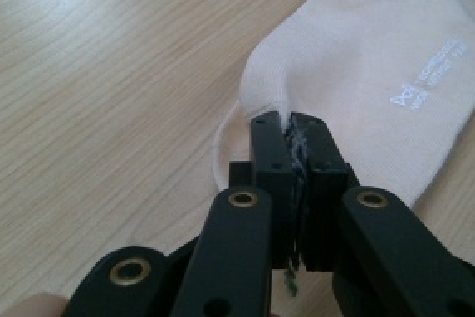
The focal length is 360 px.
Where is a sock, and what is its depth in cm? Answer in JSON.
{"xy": [377, 60], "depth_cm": 14.4}
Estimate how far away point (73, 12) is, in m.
0.190
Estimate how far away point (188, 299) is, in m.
0.051
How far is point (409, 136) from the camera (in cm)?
12.5
